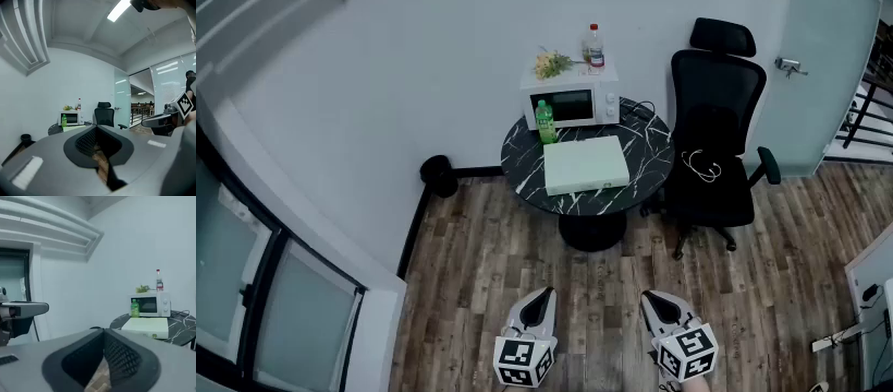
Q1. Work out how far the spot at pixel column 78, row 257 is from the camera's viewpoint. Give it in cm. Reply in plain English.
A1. It's about 180 cm away.

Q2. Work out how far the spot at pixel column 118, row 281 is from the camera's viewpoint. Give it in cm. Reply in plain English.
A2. It's about 151 cm away.

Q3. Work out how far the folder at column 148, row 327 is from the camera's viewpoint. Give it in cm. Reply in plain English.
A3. It's about 65 cm away.

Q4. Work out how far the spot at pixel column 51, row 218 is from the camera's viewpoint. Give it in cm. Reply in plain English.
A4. It's about 103 cm away.

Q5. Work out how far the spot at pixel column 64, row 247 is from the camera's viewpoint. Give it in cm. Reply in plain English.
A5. It's about 156 cm away.

